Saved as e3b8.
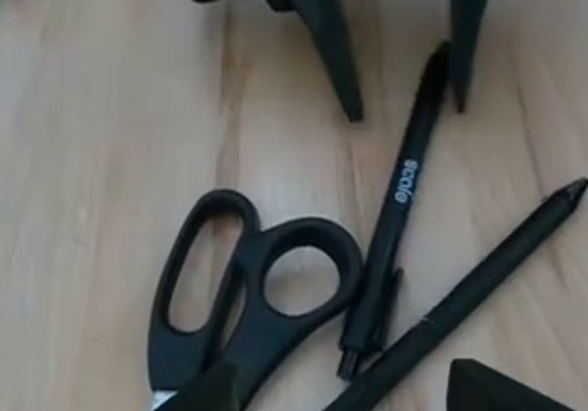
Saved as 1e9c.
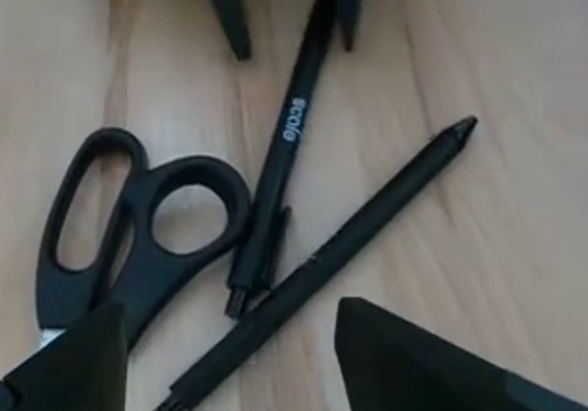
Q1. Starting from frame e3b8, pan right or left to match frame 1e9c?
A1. Right.

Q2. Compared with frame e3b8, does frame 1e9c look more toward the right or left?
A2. Right.

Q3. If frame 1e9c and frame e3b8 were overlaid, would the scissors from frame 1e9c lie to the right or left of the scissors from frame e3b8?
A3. Left.

